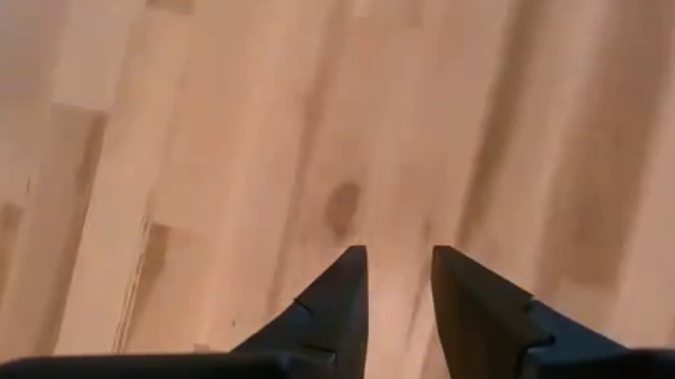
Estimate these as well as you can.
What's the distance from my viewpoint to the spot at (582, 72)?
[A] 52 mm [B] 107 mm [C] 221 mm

[C]

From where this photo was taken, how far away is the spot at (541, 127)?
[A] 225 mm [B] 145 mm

[A]

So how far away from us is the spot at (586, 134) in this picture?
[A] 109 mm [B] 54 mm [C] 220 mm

[C]

